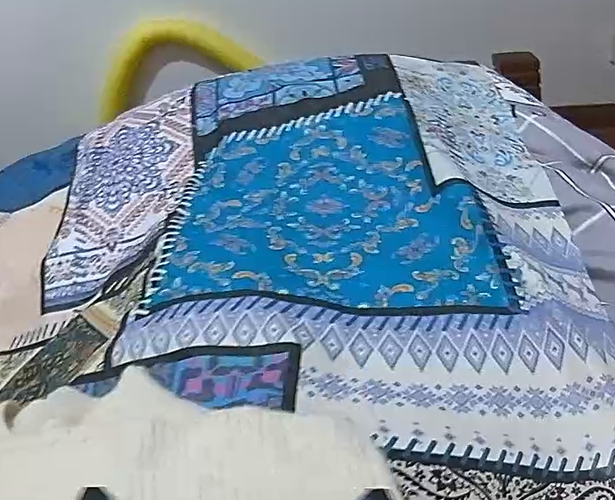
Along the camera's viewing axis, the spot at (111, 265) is 49 cm out.
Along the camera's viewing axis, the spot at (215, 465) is 20 cm out.
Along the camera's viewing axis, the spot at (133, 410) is 24 cm out.
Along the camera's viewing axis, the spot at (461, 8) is 126 cm out.
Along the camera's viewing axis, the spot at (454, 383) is 28 cm out.
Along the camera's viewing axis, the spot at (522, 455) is 24 cm out.
